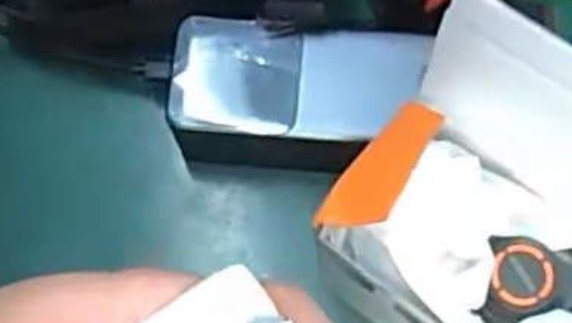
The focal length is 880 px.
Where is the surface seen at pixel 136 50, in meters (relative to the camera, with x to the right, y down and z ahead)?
(-0.069, -0.052, 0.408)

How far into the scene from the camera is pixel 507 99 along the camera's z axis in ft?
0.901

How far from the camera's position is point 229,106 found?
0.382m

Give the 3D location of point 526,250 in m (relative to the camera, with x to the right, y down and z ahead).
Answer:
(0.083, 0.030, 0.304)

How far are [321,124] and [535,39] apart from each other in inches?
5.60

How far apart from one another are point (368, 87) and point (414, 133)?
3.56 inches

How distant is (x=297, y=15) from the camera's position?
0.379 m

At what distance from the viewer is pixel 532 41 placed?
0.792 feet

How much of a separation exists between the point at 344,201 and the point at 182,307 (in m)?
0.081

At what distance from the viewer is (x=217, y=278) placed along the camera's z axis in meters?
0.229

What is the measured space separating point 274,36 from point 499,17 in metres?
0.162

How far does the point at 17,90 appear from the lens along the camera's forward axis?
1.489 feet

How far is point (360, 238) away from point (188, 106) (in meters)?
0.110

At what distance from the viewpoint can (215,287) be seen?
0.230m

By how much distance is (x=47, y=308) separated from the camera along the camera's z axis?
25.0 centimetres

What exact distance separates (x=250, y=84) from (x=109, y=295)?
0.506ft

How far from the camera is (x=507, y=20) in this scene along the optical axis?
0.790 ft

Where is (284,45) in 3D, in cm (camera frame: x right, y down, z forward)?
(-0.1, -5.1, 38.8)
